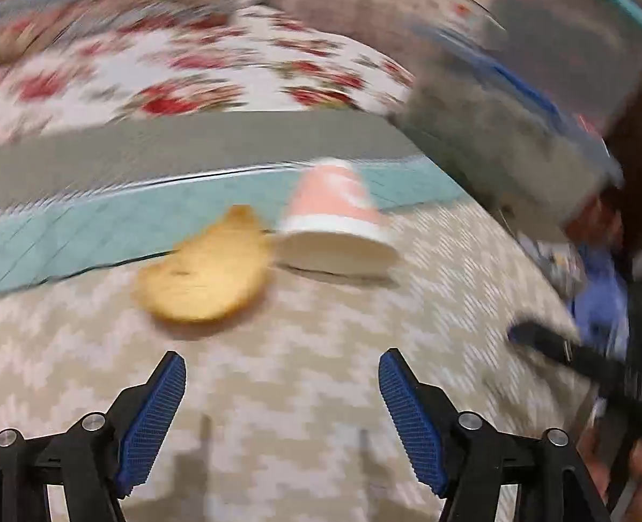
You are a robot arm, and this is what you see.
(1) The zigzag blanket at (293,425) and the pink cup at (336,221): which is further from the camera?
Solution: The pink cup
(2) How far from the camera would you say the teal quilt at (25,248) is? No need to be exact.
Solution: 163mm
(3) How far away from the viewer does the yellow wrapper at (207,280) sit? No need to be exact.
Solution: 182mm
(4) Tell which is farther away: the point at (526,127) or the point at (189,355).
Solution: The point at (526,127)
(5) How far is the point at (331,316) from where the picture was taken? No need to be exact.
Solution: 213mm
